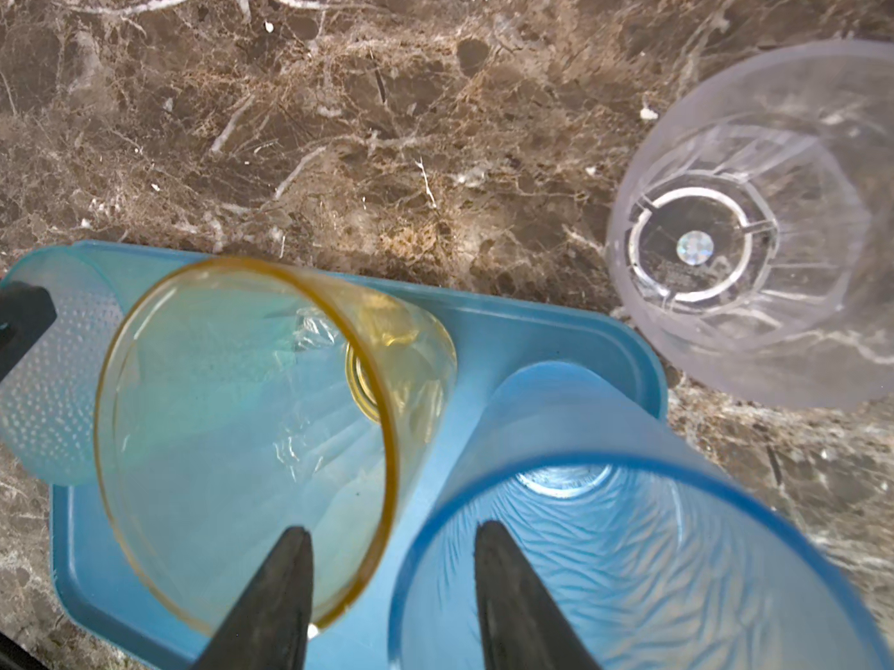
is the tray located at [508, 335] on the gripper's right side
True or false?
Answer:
true
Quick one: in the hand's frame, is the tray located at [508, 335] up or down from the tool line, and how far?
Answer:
2.2 cm down
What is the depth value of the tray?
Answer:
approximately 21.2 cm
